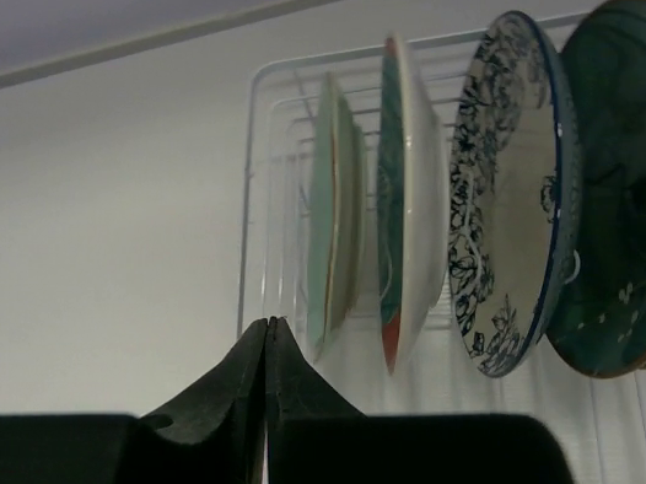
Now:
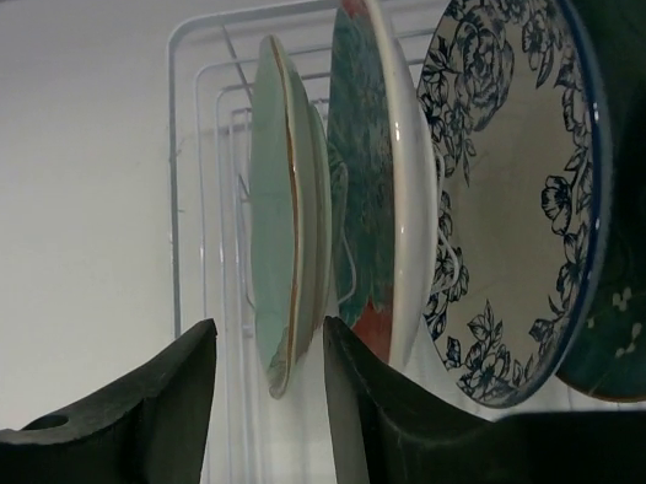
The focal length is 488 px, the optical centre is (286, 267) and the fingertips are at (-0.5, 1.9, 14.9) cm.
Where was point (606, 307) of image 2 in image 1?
[614, 302]
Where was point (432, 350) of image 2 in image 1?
[461, 344]
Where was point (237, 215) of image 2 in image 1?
[298, 227]
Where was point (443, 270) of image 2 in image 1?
[476, 277]
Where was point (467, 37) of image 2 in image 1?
[492, 75]
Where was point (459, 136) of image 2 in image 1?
[489, 158]
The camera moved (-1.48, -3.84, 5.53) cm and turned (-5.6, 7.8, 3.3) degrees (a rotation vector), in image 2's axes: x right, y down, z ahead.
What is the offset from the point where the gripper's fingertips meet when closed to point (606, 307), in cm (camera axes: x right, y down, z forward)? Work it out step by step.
In image 1: (614, 302)
Lens distortion: small
Without the rotation = (614, 302) rotated by (5.6, -7.8, -3.3) degrees = (525, 238)
Disparity in x = 525 - 606 = -81 px
Pixels from centre = 525 - 286 = 239 px
Depth = (focal length × move right - pixels from centre × move ahead) / disparity = (488 × (-1.48) - 239 × 5.53) / (-81) = (-722.24 - 1321.67) / (-81) = -2043.91 / (-81) = 25.2 cm
Right of the camera ≈ 16.8 cm
Down from the camera ≈ 2.1 cm
From the fingertips = (right, down, depth) - fingertips = (16.8, 2.1, 25.2) - (-0.5, 1.9, 14.9) = (17.3, 0.2, 10.3) cm
Between the fingers? no
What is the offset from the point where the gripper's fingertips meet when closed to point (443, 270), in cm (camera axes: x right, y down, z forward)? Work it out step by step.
In image 1: (476, 277)
Lens distortion: small
Without the rotation = (476, 277) rotated by (5.6, -7.8, -3.3) degrees = (402, 221)
Disparity in y = 221 - 270 = -49 px
Pixels from centre = 221 - 267 = -46 px
Depth = (focal length × move down - pixels from centre × move ahead) / disparity = (488 × (-3.84) - (-46) × 5.53) / (-49) = (-1873.92 - (-254.38)) / (-49) = -1619.54 / (-49) = 33.1 cm
Right of the camera ≈ 10.8 cm
Down from the camera ≈ 0.2 cm
From the fingertips = (right, down, depth) - fingertips = (10.8, 0.2, 33.1) - (-0.5, 1.9, 14.9) = (11.3, -1.7, 18.2) cm
Between the fingers? no
